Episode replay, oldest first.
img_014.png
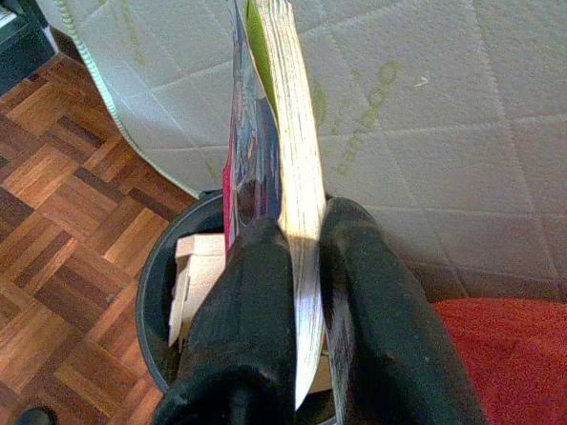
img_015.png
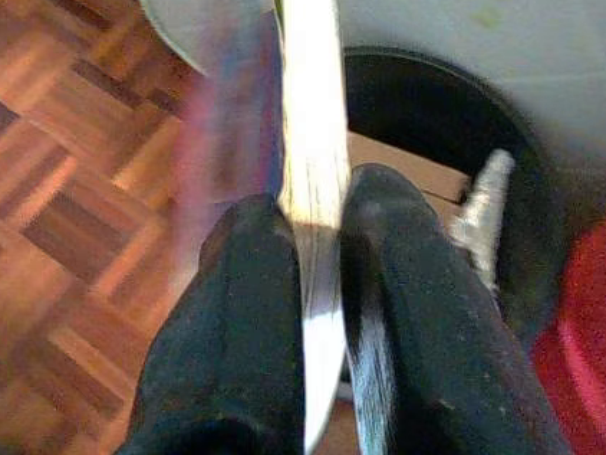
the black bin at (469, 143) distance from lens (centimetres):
50.0
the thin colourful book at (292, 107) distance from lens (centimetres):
9.2
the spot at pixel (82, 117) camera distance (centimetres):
79.5
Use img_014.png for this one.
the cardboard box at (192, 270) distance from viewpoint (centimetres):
48.3
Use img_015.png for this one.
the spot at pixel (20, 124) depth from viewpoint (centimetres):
78.8
